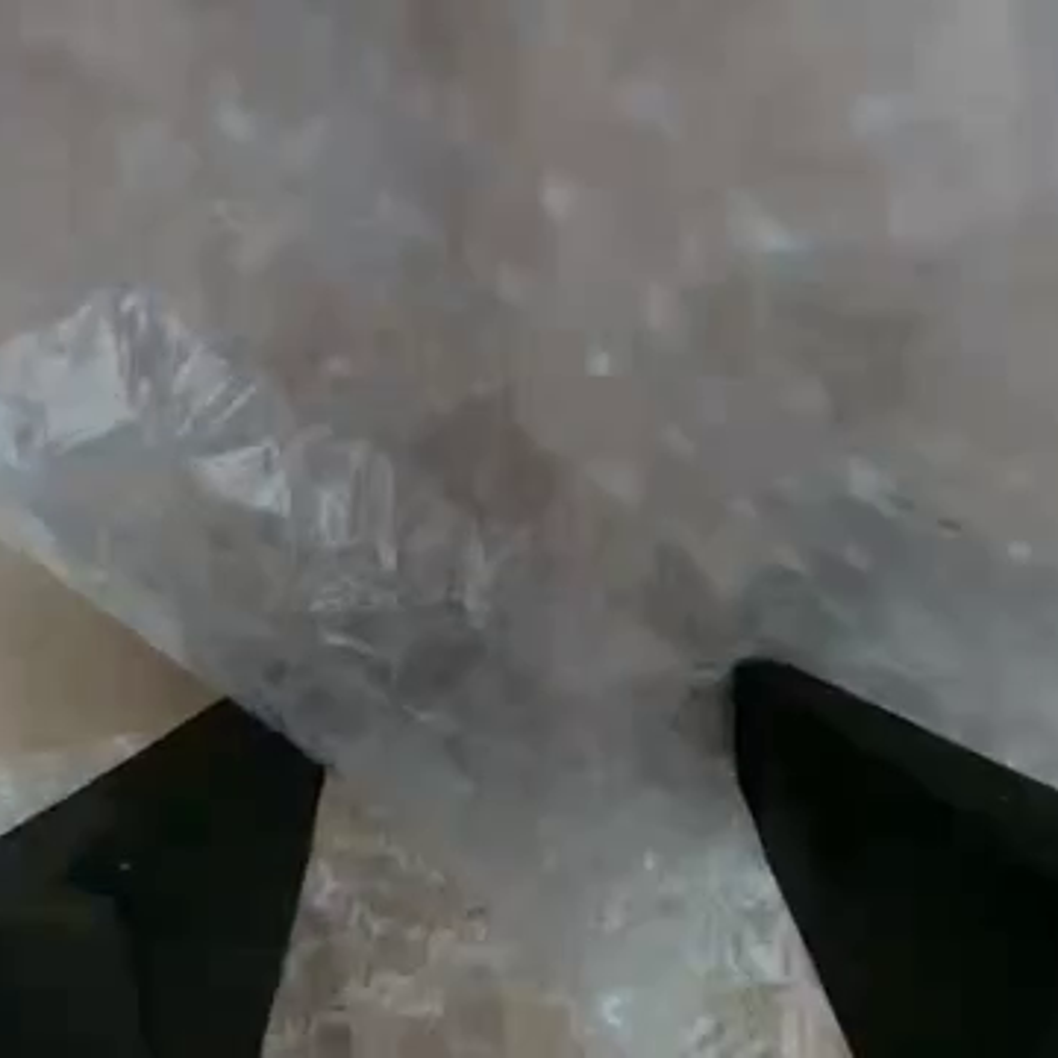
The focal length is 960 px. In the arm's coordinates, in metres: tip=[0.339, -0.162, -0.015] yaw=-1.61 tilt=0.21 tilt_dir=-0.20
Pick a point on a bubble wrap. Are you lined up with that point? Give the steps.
Bubble wrap: at (489, 633)
Spot straight below the gripper: (539, 704)
Offset right in the image ≈ -0.007 m
Offset up in the image ≈ 0.013 m
Image right, in the arm's axes = (cos(yaw), sin(yaw)) = (cos(-1.61), sin(-1.61)) = (-0.039, -0.999)
Image up, in the arm's axes = (-sin(yaw), cos(yaw)) = (0.999, -0.039)
Move = offset right · image right + offset up · image up = -0.007 · (-0.039, -0.999) + 0.013 · (0.999, -0.039) = (0.013, 0.006) m
Goal = tip + move = (0.339, -0.162) + (0.013, 0.006) = (0.352, -0.156) m
Length of the move = √(0.013² + 0.006²) = 0.014 m
Lined up (within 0.02 m)? 0.014 < 0.02, so yes
